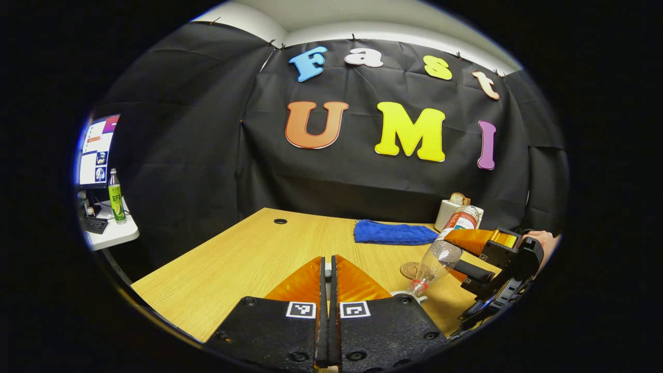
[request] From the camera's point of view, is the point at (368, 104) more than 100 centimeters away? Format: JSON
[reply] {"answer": false}
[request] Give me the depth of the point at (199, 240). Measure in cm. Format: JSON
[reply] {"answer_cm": 59.1}
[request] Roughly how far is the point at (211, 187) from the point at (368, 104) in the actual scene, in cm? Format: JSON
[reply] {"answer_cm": 87.8}
